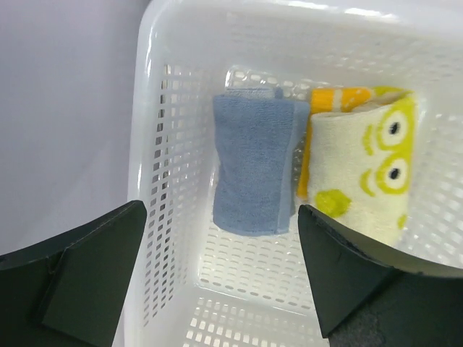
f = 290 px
Does the light blue towel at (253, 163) sit on the left-hand side of the gripper in this picture? Answer yes or no. -> No.
How far ahead of the fingertips is the light blue towel, measured along the gripper's pointing direction? [cm] Just the number. -> 8
